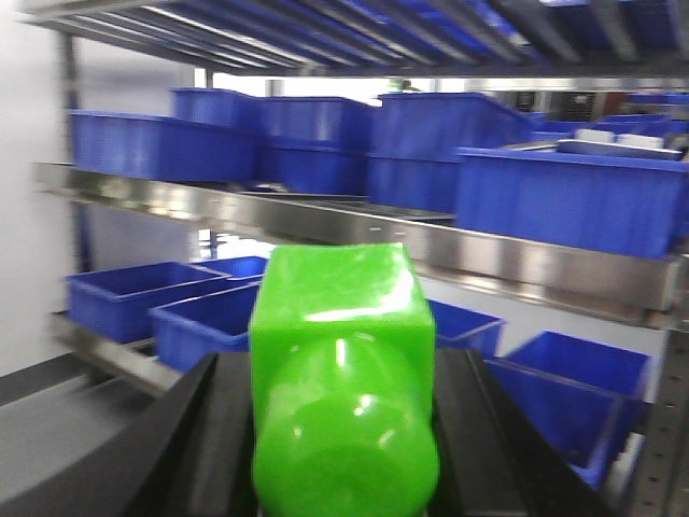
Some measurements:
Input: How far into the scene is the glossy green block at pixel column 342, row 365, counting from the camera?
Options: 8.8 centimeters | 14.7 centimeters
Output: 8.8 centimeters
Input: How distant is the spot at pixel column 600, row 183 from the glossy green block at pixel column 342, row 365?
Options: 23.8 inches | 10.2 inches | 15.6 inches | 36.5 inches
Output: 36.5 inches
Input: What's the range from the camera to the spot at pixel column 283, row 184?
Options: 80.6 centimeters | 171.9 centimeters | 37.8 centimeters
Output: 171.9 centimeters
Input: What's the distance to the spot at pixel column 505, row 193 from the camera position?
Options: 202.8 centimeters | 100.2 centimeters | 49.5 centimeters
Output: 100.2 centimeters
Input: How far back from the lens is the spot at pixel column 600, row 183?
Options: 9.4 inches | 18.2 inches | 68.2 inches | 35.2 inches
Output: 35.2 inches
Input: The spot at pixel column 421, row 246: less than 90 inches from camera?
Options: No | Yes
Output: Yes
